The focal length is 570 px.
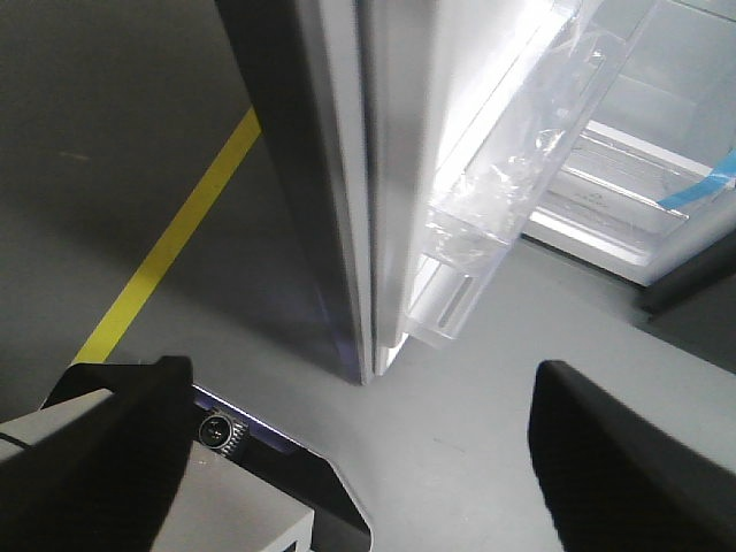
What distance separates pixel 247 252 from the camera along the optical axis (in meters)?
1.167

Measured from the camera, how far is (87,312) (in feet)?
3.717

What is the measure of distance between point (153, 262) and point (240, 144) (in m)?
0.323

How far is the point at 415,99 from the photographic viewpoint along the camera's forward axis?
0.201 metres

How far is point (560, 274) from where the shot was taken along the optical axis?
1.128 metres

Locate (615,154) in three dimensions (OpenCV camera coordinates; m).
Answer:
(0.380, -0.158, 0.894)

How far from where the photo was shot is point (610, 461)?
0.268ft

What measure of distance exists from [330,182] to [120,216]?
1.086 meters

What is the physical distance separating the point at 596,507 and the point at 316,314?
1038 mm

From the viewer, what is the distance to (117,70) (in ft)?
4.498

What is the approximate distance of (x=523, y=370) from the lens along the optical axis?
1.060m

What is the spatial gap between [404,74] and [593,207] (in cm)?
90.8

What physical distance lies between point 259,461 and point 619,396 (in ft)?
2.090

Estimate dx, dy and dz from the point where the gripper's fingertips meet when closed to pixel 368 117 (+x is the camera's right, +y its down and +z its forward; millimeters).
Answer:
(-1, -85, 106)

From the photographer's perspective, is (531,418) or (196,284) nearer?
(531,418)

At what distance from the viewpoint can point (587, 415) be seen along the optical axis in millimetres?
95

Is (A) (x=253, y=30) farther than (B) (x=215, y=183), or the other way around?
(B) (x=215, y=183)

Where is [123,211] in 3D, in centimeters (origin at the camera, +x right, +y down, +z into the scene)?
(-52.0, -9.7, 121.8)

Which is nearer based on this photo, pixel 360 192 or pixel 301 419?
pixel 360 192

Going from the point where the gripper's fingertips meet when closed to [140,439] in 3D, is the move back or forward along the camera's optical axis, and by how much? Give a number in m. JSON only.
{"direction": "back", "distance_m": 0.036}

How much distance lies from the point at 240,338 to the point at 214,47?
2.396 ft

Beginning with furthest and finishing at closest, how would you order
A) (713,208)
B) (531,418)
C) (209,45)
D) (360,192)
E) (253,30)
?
(209,45)
(713,208)
(360,192)
(253,30)
(531,418)

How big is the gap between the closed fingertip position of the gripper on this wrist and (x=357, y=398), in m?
0.954

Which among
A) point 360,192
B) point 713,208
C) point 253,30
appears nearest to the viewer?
point 253,30

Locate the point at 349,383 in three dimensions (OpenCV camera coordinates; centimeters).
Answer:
(-3.8, 23.4, 105.9)

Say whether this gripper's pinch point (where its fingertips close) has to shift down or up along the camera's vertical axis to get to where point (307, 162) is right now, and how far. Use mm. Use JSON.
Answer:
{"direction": "up", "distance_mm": 70}

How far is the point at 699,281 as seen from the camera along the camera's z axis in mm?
902
